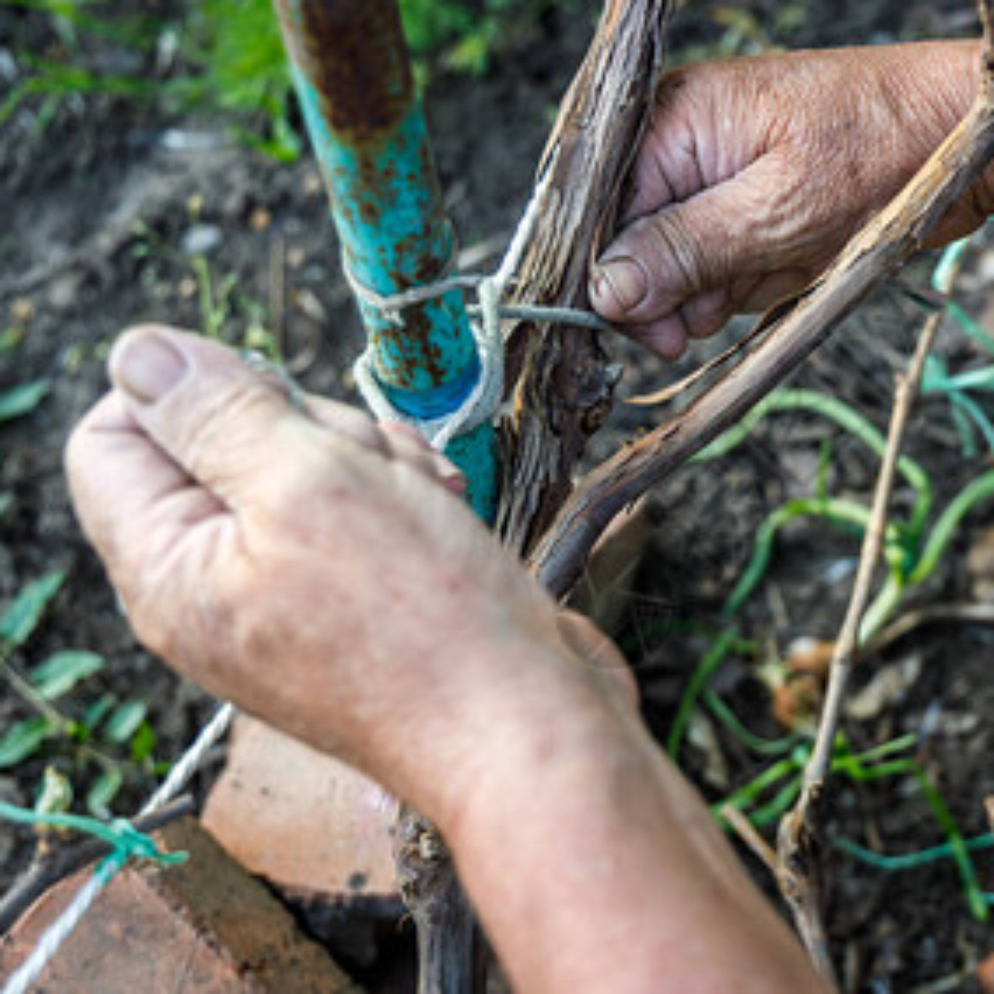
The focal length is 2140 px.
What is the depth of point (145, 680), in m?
0.943
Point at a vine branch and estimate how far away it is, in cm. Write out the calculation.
Location: (838, 677)
Endpoints: (817, 964), (936, 313)
Size in pixels = sqrt((936 - 817)^2 + (964 - 313)^2) = 662 px
Actual size ≈ 22.0 cm
Depth = focal length * actual size / size in pixels = 2140 * 22.0 / 662 = 71.1 cm
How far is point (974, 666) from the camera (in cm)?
94.5
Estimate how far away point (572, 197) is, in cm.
61.7
